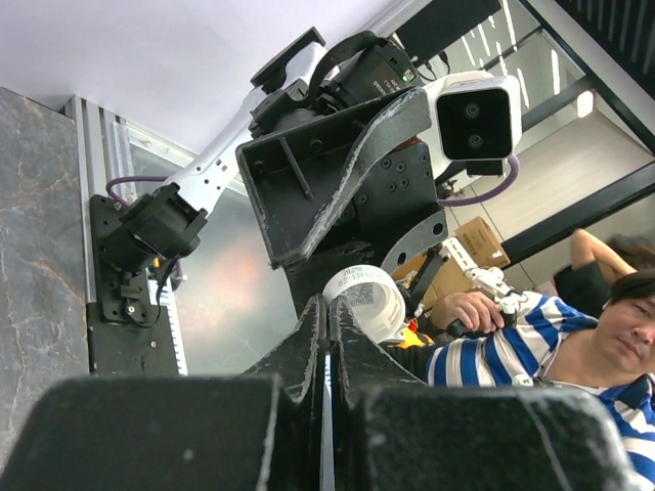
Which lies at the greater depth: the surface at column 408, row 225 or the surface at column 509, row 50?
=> surface at column 509, row 50
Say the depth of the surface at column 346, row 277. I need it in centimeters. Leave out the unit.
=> 14.9
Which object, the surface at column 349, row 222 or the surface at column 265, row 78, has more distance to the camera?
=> surface at column 265, row 78
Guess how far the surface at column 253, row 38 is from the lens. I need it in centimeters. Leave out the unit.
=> 68.3
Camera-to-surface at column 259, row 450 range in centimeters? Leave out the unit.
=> 3.1
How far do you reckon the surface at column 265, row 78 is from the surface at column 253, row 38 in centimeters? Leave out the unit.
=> 19.0
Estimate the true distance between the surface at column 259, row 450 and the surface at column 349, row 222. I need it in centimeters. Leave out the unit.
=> 20.7
